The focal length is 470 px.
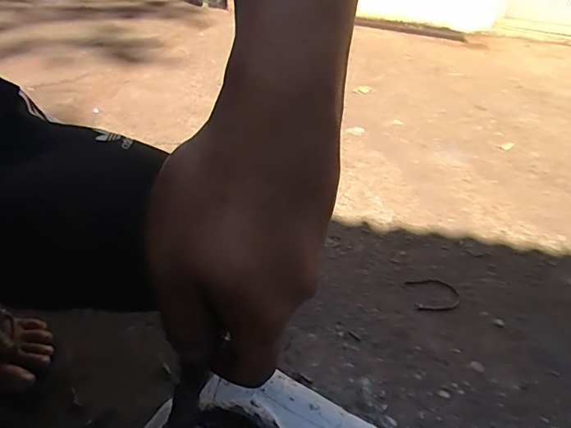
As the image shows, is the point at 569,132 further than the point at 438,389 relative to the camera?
Yes

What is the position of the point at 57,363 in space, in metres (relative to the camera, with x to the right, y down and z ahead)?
(-0.311, 0.205, 0.645)

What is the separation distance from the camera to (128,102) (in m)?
1.420

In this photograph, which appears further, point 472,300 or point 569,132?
point 569,132

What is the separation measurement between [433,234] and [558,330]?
0.300 m

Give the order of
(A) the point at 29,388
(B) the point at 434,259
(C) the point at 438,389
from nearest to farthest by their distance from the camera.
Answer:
(A) the point at 29,388 → (C) the point at 438,389 → (B) the point at 434,259

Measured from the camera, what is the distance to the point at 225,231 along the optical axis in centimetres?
17.3

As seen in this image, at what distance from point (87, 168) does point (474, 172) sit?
108.0 cm

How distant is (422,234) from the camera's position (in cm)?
102.1

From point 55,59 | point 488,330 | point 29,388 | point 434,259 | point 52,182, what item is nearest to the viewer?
point 52,182

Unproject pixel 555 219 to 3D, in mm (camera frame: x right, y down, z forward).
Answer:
(653, 13, 1144)

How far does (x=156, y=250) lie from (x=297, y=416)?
17.1 centimetres

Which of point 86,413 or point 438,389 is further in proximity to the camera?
point 438,389

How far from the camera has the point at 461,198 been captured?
1177 mm

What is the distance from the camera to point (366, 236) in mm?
988

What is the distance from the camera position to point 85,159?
48.9 centimetres

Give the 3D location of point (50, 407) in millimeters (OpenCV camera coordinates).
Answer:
(-294, 243, 590)

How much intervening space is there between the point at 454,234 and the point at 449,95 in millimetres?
954

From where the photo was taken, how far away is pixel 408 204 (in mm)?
1114

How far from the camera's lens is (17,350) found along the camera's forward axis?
63.1cm

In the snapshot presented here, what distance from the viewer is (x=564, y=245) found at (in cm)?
105.6

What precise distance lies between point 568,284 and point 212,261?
38.48 inches

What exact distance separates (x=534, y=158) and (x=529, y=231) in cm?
44.8
